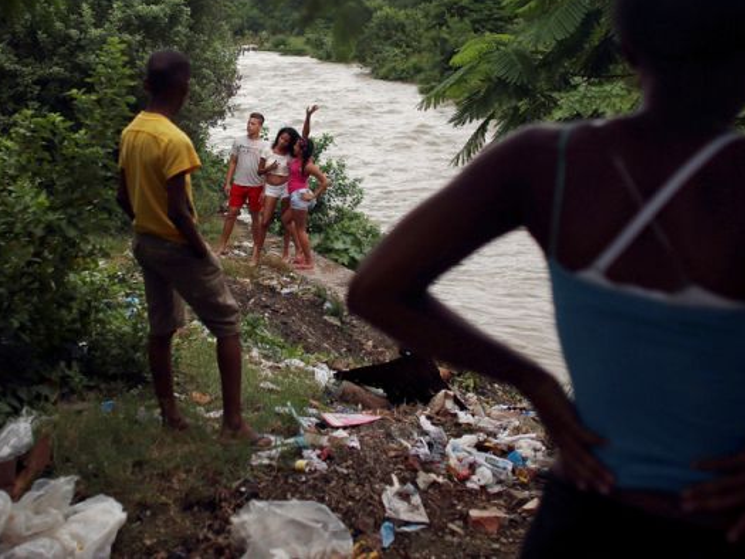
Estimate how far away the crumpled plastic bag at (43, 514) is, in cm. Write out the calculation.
Opposite edges: (3, 542), (76, 477)
Real size ≈ 33.5 cm
Size in pixels = √((76 - 3)² + (542 - 477)²) = 98 px
Focal length ≈ 890 px
Depth = focal length × real size / size in pixels = 890 × 33.5 / 98 = 304.2 cm
